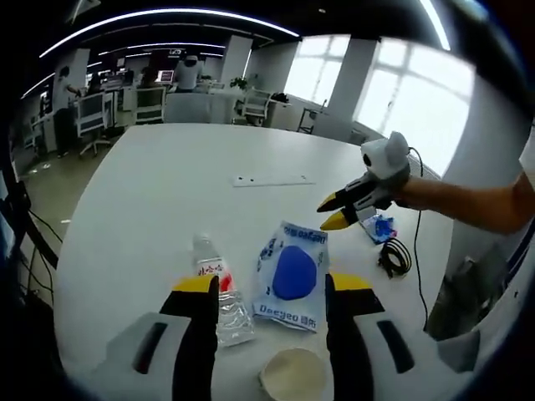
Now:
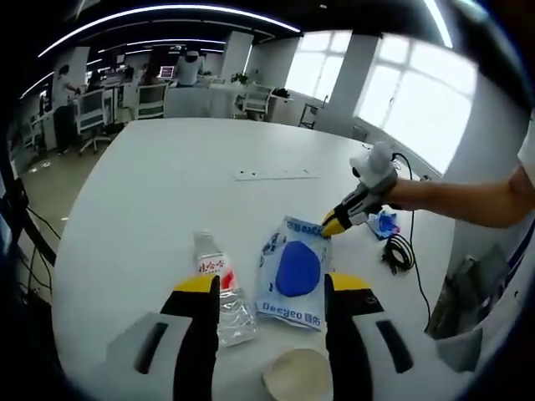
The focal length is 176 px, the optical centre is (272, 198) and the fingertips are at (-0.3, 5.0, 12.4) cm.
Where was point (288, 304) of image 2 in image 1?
[285, 307]
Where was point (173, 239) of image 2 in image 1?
[172, 243]
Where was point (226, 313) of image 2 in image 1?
[225, 315]
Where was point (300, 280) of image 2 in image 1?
[297, 283]
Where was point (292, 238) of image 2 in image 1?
[289, 243]
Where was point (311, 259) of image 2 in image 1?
[307, 263]
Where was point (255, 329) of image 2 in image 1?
[252, 331]
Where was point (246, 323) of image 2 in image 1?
[243, 325]
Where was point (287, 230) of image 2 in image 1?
[284, 236]
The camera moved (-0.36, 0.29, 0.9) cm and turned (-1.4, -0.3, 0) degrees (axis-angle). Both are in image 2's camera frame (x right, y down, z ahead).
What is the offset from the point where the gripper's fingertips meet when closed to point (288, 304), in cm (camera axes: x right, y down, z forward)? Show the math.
Same point in image 1: (285, 307)
Lens distortion: too large to triangulate
Depth by eye ≈ 22.1 cm
Right of the camera ≈ 2.3 cm
Down from the camera ≈ 15.4 cm
Offset = (right, down, depth) − fingertips = (2.3, 15.4, 22.1) − (-0.3, 5.0, 12.4) = (2.6, 10.4, 9.7) cm
Between the fingers? no
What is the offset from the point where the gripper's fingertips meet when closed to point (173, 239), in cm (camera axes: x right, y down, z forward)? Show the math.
Same point in image 1: (172, 243)
Lens distortion: too large to triangulate
Depth by eye ≈ 26.1 cm
Right of the camera ≈ -16.9 cm
Down from the camera ≈ 6.9 cm
Offset = (right, down, depth) − fingertips = (-16.9, 6.9, 26.1) − (-0.3, 5.0, 12.4) = (-16.6, 1.9, 13.7) cm
Between the fingers? no
